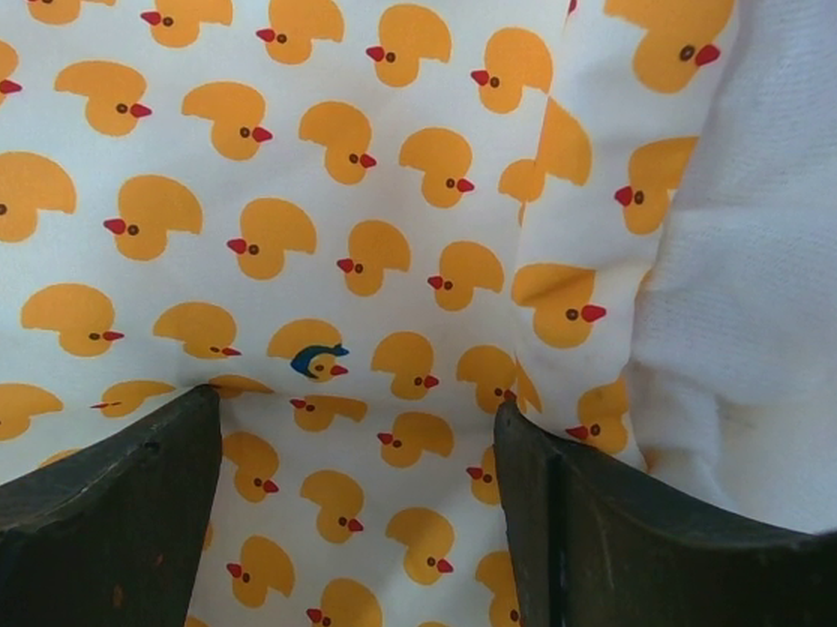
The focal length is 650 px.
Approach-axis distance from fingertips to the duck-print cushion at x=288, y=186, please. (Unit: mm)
24 mm
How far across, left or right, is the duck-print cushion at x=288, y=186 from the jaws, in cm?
1.3 cm to the left
